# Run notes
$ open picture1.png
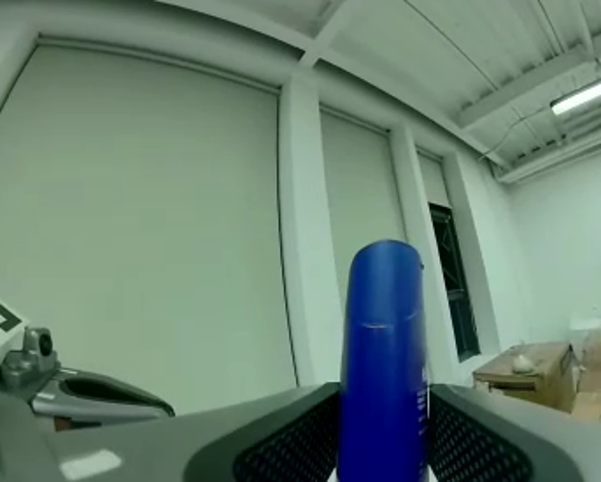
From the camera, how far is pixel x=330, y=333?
I'd say 1.21 meters.

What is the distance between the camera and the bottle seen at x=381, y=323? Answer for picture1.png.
Close to 0.08 meters.

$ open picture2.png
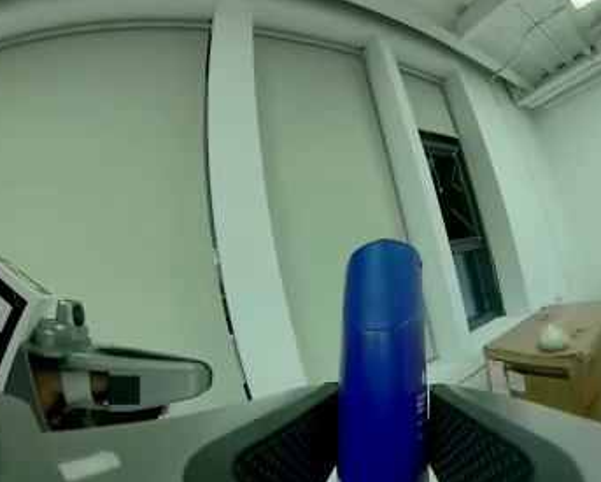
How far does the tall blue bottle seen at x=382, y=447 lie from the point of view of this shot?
It's 0.07 meters away.

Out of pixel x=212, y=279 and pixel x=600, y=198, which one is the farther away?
Pixel x=600, y=198 sits farther back.

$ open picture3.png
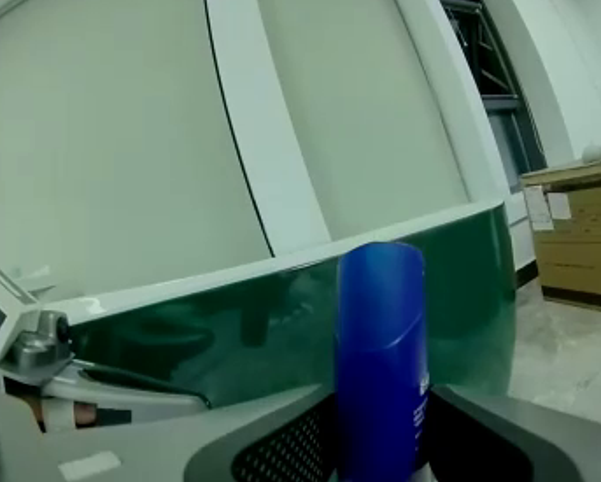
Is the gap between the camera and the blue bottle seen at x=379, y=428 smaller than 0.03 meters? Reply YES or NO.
NO

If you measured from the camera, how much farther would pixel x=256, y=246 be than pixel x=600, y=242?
Pixel x=256, y=246 sits 0.61 meters further back.

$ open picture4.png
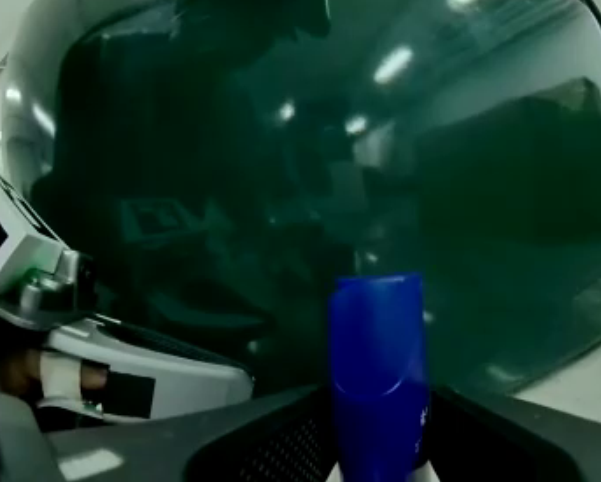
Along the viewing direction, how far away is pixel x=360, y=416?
About 0.07 meters.

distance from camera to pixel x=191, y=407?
I'd estimate 0.12 meters.

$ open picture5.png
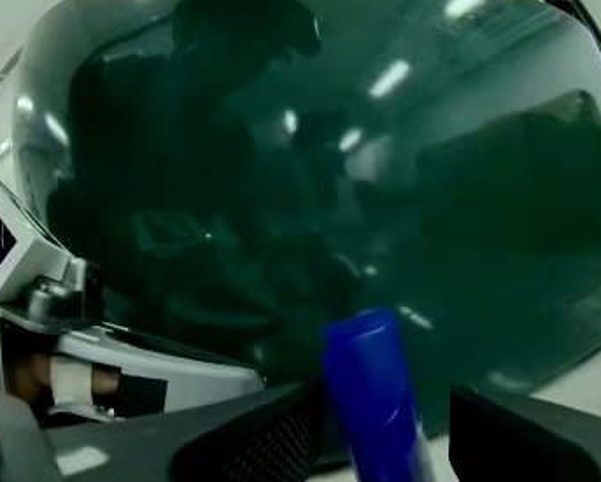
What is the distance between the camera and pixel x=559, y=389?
0.18 meters or so.

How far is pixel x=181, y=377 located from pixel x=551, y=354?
approx 0.37 meters

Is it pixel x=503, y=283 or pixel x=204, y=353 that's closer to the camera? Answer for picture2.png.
pixel x=204, y=353

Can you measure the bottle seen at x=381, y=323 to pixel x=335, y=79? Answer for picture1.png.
Around 2.04 meters.

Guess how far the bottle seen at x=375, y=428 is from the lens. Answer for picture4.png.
Roughly 0.07 meters from the viewpoint.

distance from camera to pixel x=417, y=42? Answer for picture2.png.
Around 1.62 meters.

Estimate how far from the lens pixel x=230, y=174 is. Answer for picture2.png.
1.04 meters from the camera.

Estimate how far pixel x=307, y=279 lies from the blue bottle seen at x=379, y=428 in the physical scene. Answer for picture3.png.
Best guess: 0.21 meters.

